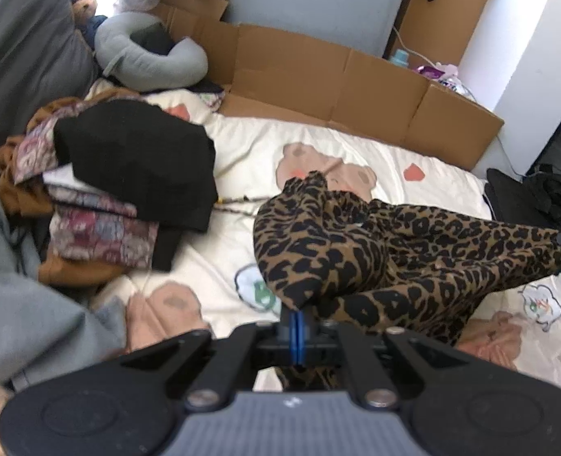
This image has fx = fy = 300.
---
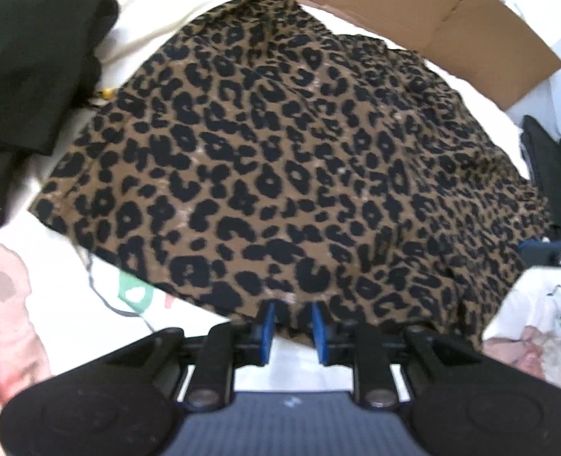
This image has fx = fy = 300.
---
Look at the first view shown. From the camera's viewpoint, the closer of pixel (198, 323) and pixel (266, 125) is pixel (198, 323).
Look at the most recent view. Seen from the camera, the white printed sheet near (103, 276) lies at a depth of 21 centimetres.
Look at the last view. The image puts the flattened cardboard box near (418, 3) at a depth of 38 centimetres.
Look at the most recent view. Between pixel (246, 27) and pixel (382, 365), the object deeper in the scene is pixel (246, 27).
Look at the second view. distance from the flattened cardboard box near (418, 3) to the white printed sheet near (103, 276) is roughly 60 centimetres
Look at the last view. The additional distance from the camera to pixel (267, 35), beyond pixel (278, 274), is 9 centimetres.
